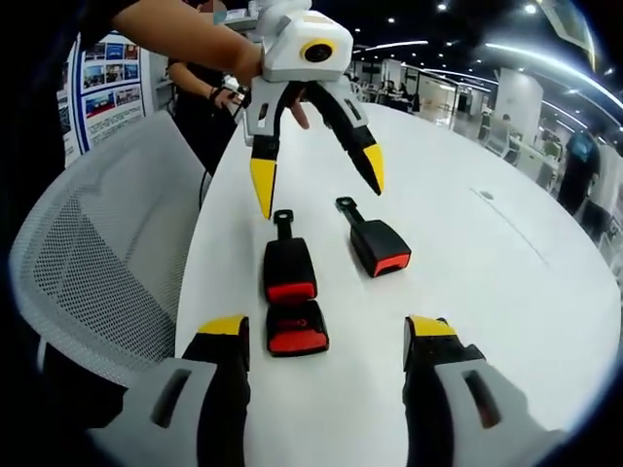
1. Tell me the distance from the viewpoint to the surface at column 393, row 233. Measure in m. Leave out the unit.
0.236
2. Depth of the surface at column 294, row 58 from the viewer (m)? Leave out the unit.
0.125
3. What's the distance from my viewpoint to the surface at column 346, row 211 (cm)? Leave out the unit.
31.3
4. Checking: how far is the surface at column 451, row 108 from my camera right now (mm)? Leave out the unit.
3997
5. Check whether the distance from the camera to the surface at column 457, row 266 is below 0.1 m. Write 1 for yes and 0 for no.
0
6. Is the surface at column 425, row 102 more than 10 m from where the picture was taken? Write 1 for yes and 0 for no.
0
